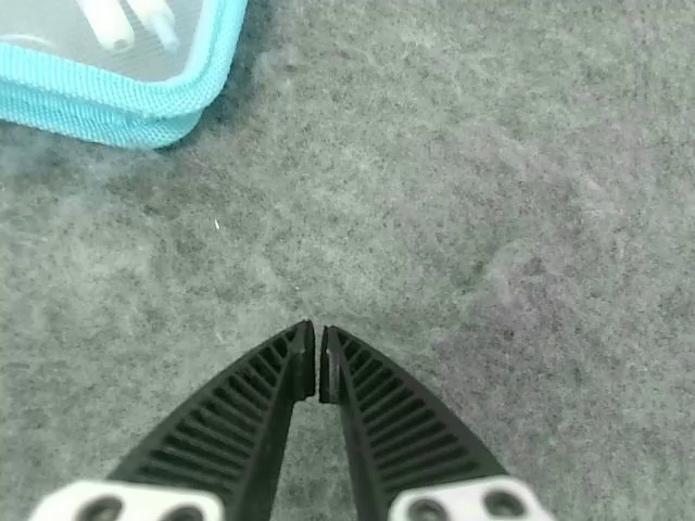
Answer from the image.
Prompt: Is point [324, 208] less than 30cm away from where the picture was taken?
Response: yep

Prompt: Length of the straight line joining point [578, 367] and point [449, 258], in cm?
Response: approx. 5.8cm

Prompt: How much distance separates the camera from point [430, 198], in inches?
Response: approx. 6.9in

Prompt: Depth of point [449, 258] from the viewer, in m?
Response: approx. 0.171m

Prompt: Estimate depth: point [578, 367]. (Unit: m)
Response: approx. 0.170m

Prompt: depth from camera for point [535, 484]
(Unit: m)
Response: approx. 0.156m

